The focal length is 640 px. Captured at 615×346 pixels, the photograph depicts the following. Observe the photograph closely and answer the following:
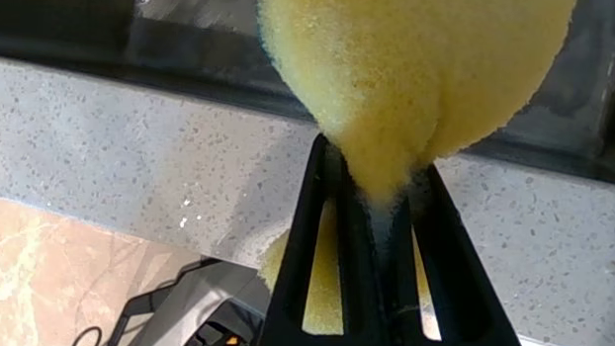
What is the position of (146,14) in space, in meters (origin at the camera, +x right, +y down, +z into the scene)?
(-0.160, -0.157, 0.632)

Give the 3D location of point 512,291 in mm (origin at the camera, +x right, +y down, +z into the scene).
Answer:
(123, 71, 390)

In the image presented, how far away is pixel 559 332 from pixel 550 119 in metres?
0.224

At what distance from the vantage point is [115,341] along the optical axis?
1198mm

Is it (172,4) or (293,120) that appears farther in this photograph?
(172,4)

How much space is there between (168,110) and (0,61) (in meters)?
0.134

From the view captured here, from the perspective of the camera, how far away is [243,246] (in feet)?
1.380

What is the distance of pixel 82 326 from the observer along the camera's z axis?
146.2 centimetres

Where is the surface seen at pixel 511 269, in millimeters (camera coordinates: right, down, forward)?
(122, 58, 388)

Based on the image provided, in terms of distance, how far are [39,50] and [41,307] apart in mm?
1129

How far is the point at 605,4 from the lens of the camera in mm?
529

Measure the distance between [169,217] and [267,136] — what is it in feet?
0.289

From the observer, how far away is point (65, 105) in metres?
0.441

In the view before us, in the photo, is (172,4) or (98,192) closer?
(98,192)

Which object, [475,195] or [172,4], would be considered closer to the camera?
[475,195]

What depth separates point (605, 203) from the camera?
37.6 centimetres

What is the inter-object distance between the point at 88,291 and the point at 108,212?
1111mm

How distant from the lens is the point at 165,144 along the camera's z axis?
42.6 cm

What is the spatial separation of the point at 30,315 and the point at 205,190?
1.268 meters

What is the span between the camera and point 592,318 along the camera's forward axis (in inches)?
15.04

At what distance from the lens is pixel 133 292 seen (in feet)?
4.686
